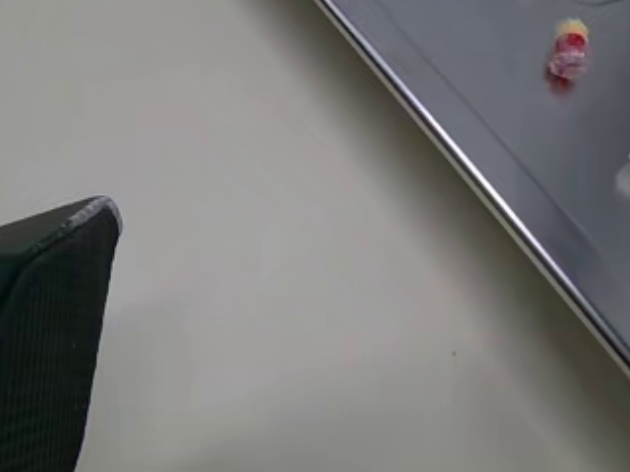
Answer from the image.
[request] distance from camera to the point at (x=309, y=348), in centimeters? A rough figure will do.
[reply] 15 centimeters.
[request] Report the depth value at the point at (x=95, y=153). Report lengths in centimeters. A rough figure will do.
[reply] 17 centimeters.
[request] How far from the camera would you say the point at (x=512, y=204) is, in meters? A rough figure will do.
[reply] 0.14 meters.
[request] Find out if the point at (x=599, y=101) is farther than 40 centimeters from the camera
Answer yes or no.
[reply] No.
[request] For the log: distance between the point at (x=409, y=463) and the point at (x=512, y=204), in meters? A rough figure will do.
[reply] 0.05 meters.
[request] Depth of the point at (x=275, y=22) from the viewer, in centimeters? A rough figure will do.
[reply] 21 centimeters.
